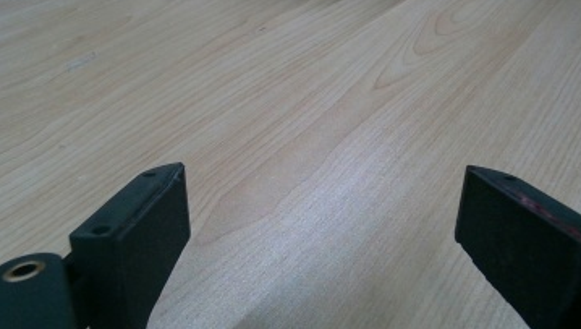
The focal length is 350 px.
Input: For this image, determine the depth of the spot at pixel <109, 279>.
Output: Close to 64mm.
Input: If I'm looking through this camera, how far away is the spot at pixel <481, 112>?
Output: 179mm, roughly.
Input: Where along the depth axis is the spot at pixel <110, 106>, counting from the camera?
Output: Around 207mm.
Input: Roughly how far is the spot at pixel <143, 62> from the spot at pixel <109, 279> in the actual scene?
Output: Roughly 207mm in a straight line.
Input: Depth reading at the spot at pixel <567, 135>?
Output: Roughly 165mm.
